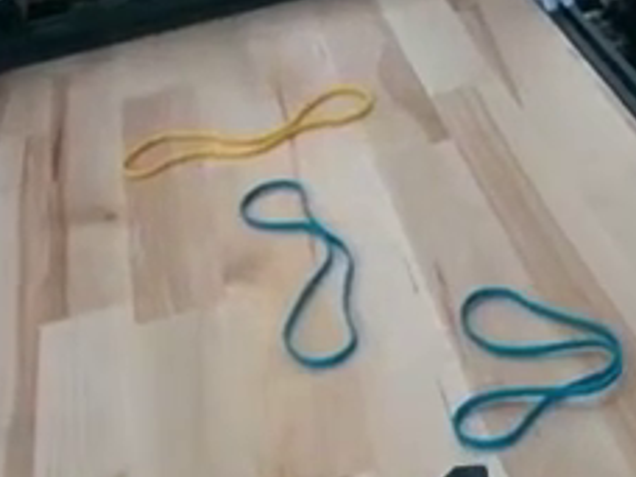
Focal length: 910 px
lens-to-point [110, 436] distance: 38.6cm.
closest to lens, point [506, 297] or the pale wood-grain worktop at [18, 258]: Point [506, 297].
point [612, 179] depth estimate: 43.9cm.
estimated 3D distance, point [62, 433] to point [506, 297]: 19.6cm.
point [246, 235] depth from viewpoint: 47.2cm.
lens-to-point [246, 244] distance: 46.8cm.
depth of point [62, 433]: 39.5cm.
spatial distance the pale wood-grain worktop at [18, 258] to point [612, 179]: 30.6cm.
